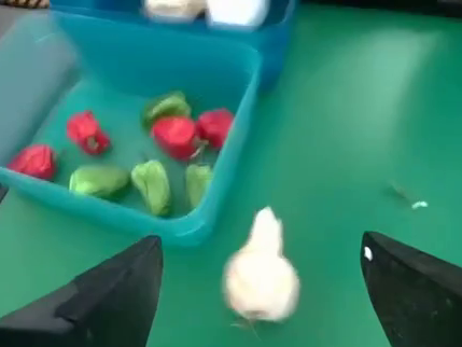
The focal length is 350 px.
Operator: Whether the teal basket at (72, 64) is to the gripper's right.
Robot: no
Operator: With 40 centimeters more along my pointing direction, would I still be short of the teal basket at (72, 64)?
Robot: no
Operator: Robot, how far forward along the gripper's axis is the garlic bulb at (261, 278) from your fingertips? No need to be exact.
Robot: about 8 centimeters
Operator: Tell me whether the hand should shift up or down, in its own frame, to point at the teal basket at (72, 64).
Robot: up
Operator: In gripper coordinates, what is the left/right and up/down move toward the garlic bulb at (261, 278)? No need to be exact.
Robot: 1 centimeter to the right, 6 centimeters down
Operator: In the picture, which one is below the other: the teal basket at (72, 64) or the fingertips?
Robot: the fingertips
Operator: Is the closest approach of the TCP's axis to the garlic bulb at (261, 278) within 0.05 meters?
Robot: no
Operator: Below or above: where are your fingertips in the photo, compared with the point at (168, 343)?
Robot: above
